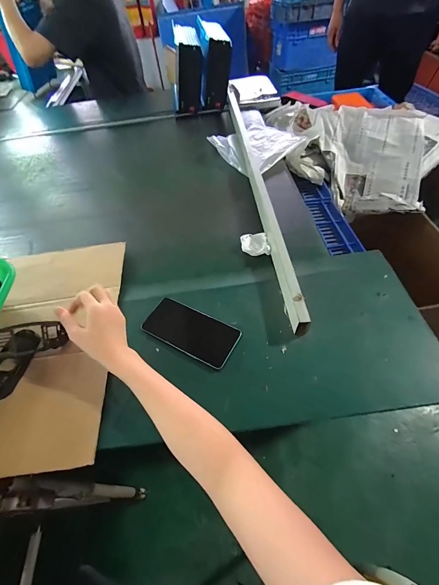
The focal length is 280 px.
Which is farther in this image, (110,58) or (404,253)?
(110,58)

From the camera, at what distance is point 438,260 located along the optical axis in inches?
30.33

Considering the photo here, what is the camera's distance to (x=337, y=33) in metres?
1.369

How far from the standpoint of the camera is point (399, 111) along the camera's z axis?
2.881ft

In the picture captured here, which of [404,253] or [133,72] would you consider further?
[133,72]

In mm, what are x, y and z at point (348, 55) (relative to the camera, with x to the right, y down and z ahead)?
(645, -1183, 1391)

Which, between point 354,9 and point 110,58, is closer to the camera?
point 110,58

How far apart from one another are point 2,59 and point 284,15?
6.377 ft

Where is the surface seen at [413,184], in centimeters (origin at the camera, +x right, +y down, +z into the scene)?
(56.5, -31.4, 81.3)

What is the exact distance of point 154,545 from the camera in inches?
34.26

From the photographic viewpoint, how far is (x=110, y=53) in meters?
1.066

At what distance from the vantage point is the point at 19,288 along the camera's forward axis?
1.823 feet

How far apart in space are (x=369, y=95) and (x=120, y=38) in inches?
46.07

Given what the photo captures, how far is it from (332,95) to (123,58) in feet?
3.146

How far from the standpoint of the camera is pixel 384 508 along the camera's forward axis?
88.9 cm

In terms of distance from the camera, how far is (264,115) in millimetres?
1038

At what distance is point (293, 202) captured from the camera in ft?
2.242

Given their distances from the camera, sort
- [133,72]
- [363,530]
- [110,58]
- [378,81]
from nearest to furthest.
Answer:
[363,530], [110,58], [133,72], [378,81]

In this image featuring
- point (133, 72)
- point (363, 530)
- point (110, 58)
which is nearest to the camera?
point (363, 530)

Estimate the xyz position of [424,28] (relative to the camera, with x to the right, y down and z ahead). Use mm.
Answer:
(871, -1121, 1185)

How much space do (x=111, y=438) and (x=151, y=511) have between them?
2.379 ft

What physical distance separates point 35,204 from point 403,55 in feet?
5.401

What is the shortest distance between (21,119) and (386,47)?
1715 mm
